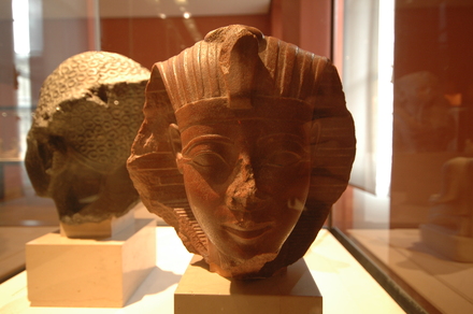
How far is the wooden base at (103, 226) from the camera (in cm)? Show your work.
Opposite edges: (60, 233), (134, 219)
Actual size: about 12.3 cm
Size in the image = sqrt((134 - 60)^2 + (233 - 219)^2) = 75 px
Focal length: about 280 px
Distance from the camera = focal length * actual size / size in the image = 280 * 12.3 / 75 = 45.9 cm
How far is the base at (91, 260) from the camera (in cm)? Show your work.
Opposite edges: (26, 267), (156, 260)
Actual size: about 21.2 cm
Size in the image = sqrt((156 - 26)^2 + (267 - 260)^2) = 130 px
Distance from the camera = focal length * actual size / size in the image = 280 * 21.2 / 130 = 45.7 cm
